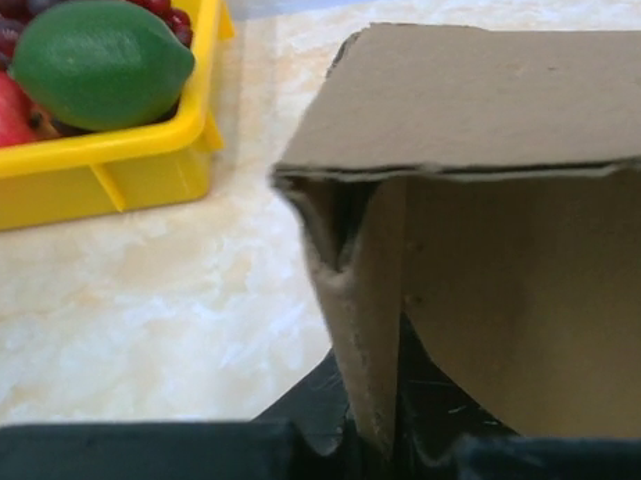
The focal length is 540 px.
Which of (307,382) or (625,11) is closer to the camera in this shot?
(307,382)

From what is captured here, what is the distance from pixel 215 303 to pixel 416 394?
21.9 cm

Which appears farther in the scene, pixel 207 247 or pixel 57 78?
pixel 207 247

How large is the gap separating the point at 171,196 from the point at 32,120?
0.298 feet

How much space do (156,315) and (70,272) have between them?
2.78 inches

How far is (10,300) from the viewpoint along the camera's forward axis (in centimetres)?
32.4

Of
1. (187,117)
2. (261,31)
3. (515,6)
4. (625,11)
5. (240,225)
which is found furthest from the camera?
(261,31)

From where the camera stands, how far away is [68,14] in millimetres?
285

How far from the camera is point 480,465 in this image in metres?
0.032

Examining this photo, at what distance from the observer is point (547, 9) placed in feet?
1.448

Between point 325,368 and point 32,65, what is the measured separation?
25.6 centimetres

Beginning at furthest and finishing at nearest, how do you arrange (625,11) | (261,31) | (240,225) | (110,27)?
(261,31) → (625,11) → (240,225) → (110,27)

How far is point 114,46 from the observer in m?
0.280

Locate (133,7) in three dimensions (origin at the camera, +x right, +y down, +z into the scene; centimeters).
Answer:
(-9.5, -11.9, 29.1)

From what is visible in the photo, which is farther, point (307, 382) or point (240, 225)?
point (240, 225)

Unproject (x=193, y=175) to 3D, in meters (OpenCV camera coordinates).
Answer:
(-0.075, -0.038, 0.335)

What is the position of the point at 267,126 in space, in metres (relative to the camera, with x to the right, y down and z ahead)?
(-0.037, -0.080, 0.395)

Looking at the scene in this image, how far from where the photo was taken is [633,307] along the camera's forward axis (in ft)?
0.494

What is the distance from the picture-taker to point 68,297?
31.7 centimetres

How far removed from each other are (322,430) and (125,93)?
0.257 meters

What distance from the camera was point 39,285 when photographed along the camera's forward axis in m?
0.328

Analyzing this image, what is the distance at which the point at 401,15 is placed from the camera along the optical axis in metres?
0.471
